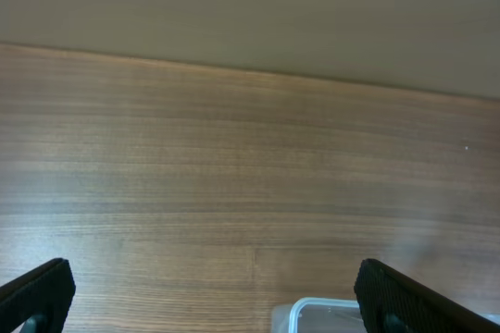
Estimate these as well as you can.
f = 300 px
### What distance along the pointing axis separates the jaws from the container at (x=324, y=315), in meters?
0.173 meters

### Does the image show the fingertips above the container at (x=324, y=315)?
Yes

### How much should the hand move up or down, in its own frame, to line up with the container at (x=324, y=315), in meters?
Down 0.245 meters

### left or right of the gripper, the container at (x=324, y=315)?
Right

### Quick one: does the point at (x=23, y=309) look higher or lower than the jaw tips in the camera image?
Lower

